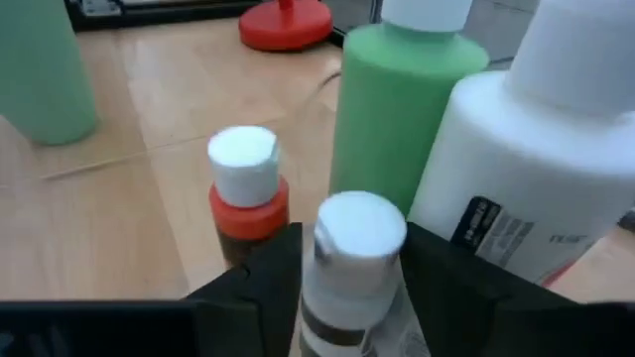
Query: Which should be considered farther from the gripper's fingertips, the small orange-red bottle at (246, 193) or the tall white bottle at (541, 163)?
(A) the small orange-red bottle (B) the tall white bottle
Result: (B) the tall white bottle
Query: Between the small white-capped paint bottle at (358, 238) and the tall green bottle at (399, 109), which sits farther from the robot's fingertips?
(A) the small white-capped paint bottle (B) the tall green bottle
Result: (B) the tall green bottle
